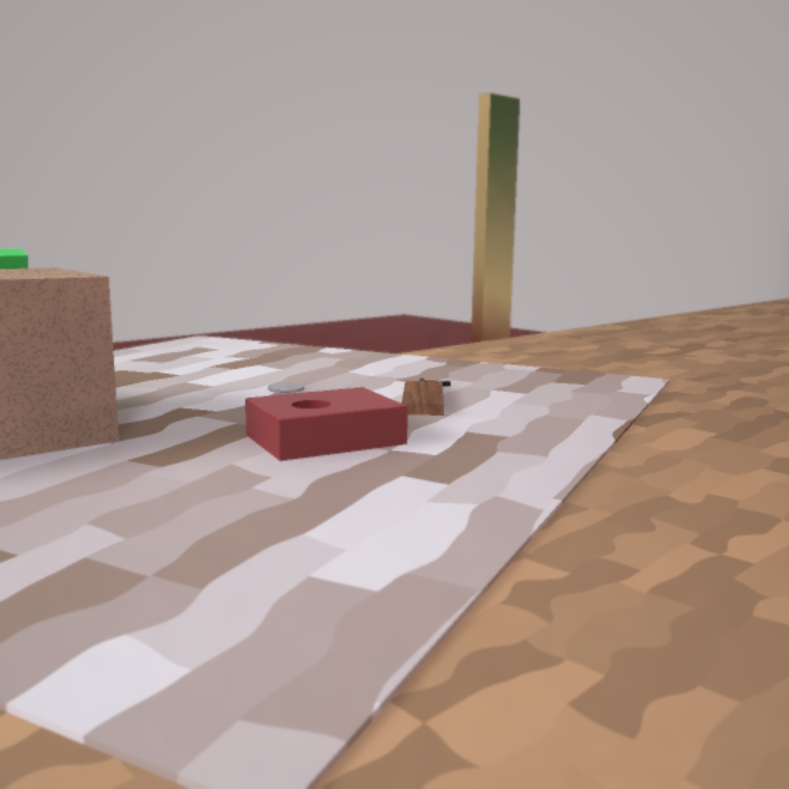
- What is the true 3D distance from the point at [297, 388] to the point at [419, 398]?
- 86 millimeters
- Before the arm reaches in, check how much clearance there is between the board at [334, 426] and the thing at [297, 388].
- 84 millimeters
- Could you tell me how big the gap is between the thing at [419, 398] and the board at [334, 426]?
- 26 millimeters
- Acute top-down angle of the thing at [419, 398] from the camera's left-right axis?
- 87°
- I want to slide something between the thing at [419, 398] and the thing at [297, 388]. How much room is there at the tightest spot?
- 63 millimeters
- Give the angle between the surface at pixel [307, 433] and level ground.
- 90°
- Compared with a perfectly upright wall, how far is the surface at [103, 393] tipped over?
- 0°
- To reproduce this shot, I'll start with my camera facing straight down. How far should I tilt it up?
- 78°
